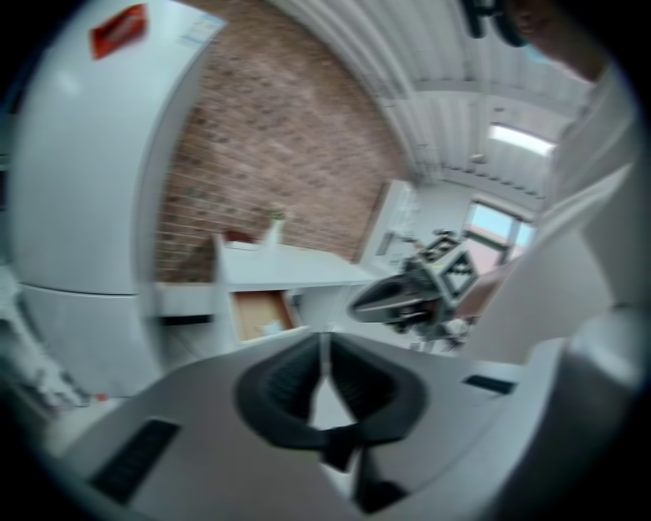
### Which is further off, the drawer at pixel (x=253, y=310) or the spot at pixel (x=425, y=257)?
the drawer at pixel (x=253, y=310)

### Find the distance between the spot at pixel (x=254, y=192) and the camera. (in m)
1.04 m

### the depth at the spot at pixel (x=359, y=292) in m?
1.56 m

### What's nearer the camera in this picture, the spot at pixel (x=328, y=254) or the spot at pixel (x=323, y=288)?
the spot at pixel (x=323, y=288)

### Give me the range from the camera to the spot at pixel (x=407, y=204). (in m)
2.15 m

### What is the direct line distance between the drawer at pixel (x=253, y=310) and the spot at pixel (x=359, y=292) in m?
1.08 m

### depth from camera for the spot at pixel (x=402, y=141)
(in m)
1.95 m

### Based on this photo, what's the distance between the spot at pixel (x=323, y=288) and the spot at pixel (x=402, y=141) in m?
2.51 m

